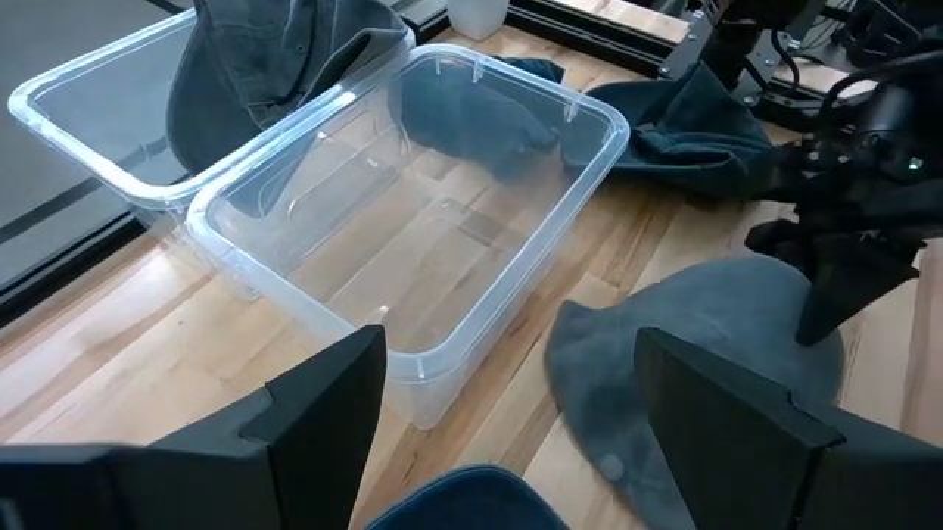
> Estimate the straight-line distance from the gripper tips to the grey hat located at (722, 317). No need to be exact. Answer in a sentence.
The grey hat located at (722, 317) lies roughly 12in from the fingertips.
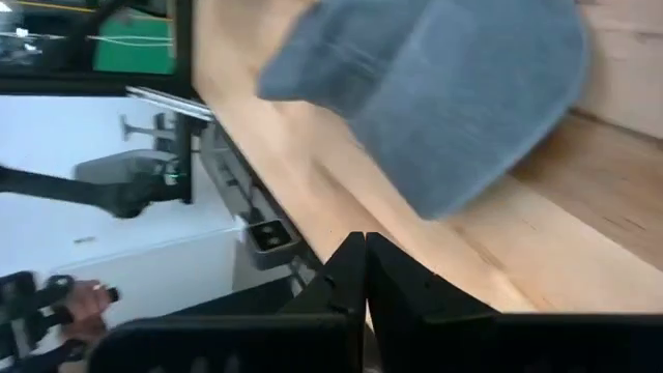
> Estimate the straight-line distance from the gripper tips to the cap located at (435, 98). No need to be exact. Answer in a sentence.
The cap located at (435, 98) lies roughly 3in from the fingertips.
